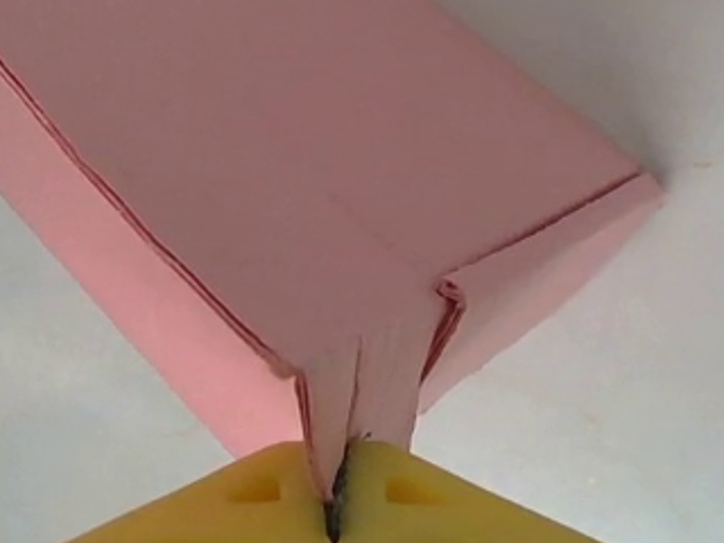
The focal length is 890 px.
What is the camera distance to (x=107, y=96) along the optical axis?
0.297 feet

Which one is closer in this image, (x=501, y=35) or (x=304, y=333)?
(x=304, y=333)

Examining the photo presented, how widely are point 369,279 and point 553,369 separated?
12.6cm

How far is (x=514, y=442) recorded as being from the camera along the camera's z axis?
214 millimetres

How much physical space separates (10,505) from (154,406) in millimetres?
76

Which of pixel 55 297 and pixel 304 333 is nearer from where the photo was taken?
pixel 304 333

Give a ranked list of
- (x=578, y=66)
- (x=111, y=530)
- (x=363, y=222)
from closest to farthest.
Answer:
(x=111, y=530) → (x=363, y=222) → (x=578, y=66)

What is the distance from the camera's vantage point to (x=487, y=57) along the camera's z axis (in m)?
0.194

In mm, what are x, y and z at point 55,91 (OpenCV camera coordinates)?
(-31, -18, 87)

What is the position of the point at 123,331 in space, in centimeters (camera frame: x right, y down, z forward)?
(-7.1, 1.7, 26.5)

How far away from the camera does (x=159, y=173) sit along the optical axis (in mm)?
85

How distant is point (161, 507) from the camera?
7.8cm

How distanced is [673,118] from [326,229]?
0.394ft

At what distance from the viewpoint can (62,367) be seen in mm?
279

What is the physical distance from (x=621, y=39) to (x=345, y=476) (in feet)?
0.450

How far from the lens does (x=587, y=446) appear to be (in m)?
0.206

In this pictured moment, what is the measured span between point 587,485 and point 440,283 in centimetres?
12.6

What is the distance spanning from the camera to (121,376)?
10.57 inches

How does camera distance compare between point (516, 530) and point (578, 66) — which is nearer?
point (516, 530)

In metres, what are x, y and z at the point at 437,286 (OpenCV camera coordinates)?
(0.008, 0.001, 0.098)

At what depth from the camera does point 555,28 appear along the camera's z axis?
19.5 cm

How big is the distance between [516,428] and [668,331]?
0.138 ft

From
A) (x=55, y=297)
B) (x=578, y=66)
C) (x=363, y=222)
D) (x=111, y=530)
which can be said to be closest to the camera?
(x=111, y=530)
